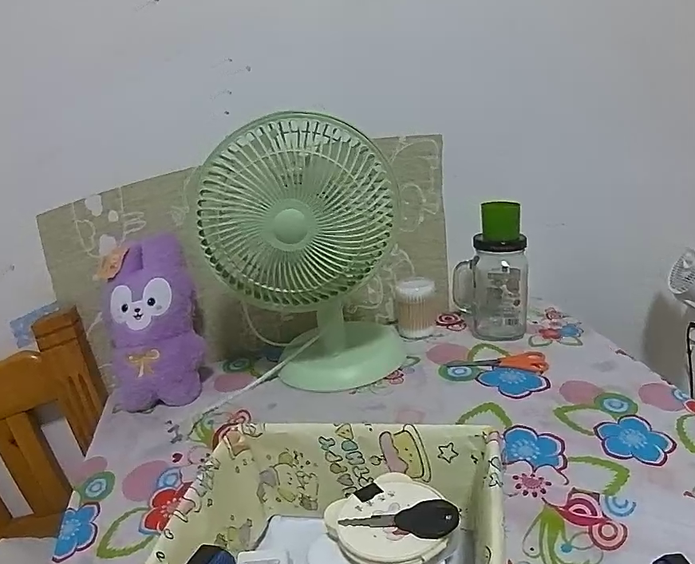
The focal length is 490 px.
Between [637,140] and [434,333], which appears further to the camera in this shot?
[637,140]

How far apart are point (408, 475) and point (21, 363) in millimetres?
602

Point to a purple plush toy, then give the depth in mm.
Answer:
(150, 324), 586 mm

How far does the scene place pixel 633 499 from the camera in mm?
322

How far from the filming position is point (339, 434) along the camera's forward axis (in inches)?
12.97

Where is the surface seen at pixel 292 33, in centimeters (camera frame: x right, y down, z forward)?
(-8.9, -35.1, 62.1)

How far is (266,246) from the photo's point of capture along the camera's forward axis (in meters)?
0.485

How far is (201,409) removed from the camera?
23.01 inches

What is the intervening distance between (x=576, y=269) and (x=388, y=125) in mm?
414

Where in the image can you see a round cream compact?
(389,531)

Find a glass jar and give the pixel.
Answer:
(501, 288)

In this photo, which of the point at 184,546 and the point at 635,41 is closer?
the point at 184,546

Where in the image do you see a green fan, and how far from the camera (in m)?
(298,252), 0.486 m

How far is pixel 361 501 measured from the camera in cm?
29.4

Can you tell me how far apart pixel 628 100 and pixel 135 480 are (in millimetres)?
927

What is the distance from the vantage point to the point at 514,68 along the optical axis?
0.687 metres

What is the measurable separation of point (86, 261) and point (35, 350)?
6.02 inches

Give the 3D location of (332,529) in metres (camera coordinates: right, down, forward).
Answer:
(-0.013, 0.150, 0.275)

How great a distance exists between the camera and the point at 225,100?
632mm

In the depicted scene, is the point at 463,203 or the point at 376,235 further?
the point at 463,203

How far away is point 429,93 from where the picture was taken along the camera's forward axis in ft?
2.233
